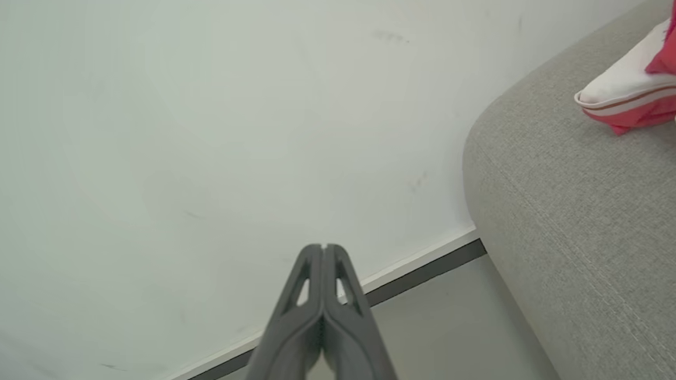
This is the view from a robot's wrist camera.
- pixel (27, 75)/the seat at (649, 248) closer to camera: the seat at (649, 248)
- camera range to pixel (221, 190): 25.4 inches
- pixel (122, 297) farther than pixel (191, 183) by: 4.5 inches
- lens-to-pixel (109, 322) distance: 30.9 inches
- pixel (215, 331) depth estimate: 31.8 inches
